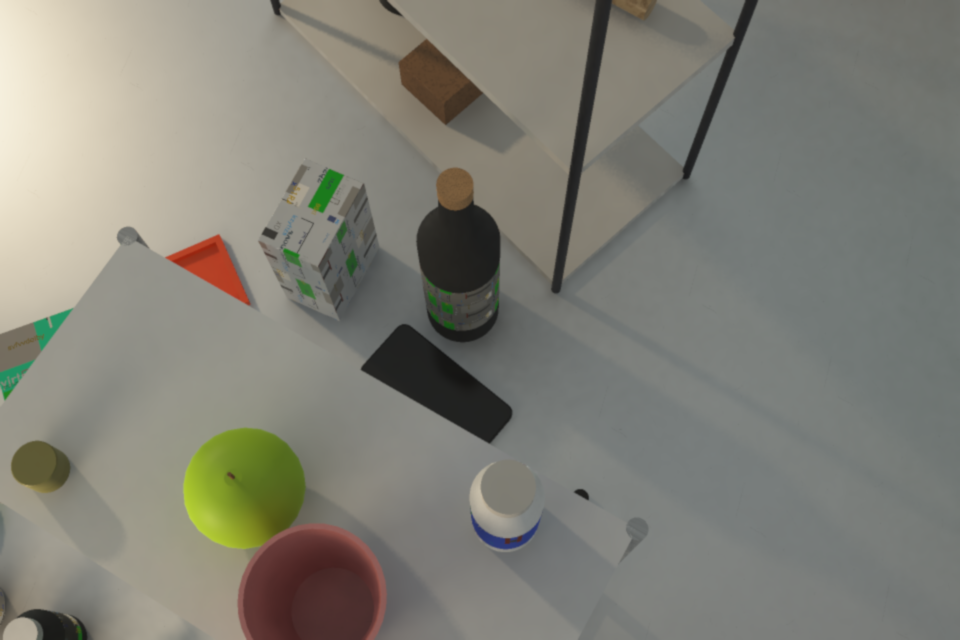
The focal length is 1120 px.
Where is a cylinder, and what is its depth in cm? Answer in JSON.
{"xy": [40, 467], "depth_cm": 69.9}
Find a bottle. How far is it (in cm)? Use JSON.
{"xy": [506, 505], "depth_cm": 60.2}
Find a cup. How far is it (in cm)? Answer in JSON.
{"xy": [312, 587], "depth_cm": 69.4}
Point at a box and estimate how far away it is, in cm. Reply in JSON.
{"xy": [321, 239], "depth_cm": 103.5}
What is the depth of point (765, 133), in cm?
124.3
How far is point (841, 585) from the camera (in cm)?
108.6
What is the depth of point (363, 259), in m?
1.16
